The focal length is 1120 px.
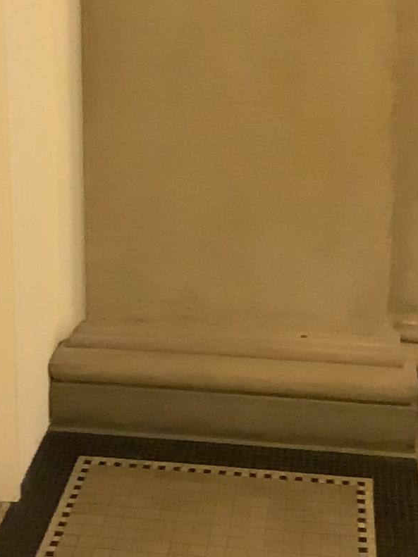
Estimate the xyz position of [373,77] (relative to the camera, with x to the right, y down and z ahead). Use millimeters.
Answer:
(431, -523, 2890)

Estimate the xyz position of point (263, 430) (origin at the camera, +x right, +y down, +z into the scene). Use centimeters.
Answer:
(15, 41, 317)

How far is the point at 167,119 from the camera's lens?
300 centimetres

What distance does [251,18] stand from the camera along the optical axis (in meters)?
2.87

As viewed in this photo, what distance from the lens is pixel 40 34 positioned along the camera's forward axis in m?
2.95

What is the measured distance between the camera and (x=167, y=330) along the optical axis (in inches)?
126

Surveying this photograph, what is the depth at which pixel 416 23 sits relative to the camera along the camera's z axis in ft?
9.74

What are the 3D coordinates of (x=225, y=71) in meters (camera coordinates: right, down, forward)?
(0.05, -0.55, 2.93)

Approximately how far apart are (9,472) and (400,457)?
104cm

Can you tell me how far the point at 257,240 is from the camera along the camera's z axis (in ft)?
10.1

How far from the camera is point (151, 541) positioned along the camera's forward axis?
2.75 m

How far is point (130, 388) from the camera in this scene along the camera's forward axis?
3.20 m

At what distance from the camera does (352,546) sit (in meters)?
2.75
